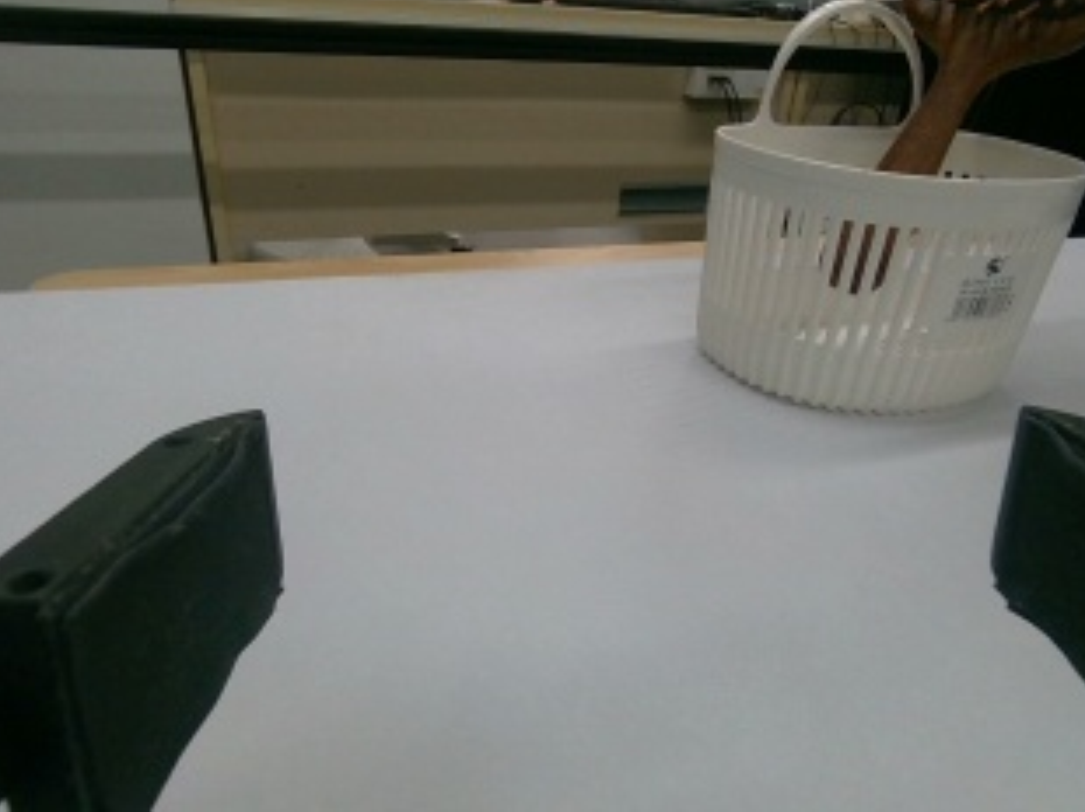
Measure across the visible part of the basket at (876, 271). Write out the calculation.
Real size ≈ 14.7 cm
Opposite edges: (714, 150), (1041, 292)
Size in the image = √((1041 - 714)² + (292 - 150)²) = 357 px
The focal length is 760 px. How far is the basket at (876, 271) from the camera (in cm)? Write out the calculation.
Depth = focal length · real size / size in the image = 760 · 14.7 / 357 = 31.3 cm
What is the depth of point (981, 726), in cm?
18.4
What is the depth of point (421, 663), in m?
0.192
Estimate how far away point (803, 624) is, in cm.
21.1
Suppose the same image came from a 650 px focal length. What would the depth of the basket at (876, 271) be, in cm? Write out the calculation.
Depth = focal length · real size / size in the image = 650 · 14.7 / 357 = 26.8 cm
